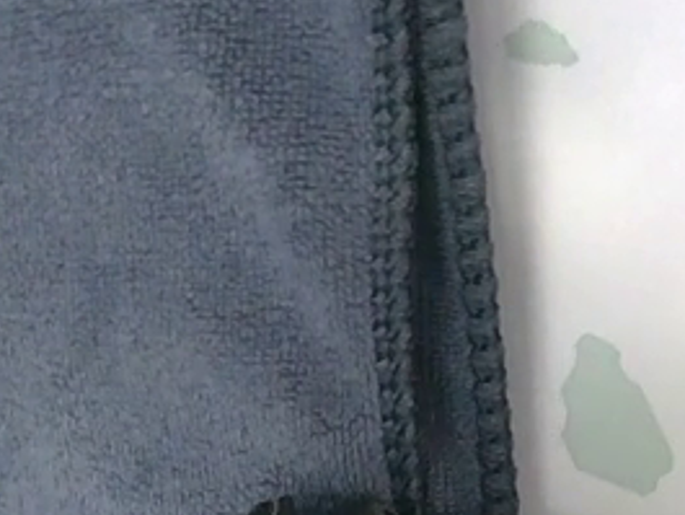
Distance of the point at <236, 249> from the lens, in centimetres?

14.1

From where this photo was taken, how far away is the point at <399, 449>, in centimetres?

13.6

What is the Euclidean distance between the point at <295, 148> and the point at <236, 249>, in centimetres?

1.6

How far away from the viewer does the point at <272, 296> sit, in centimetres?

14.0

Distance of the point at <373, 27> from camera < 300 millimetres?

yes

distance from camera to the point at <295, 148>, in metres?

0.136

